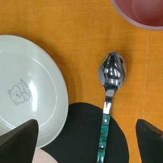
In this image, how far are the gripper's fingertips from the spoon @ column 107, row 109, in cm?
15.5 centimetres
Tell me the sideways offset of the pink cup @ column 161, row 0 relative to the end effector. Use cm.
right by 9.9 centimetres
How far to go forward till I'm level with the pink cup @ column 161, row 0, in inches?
7.1 inches
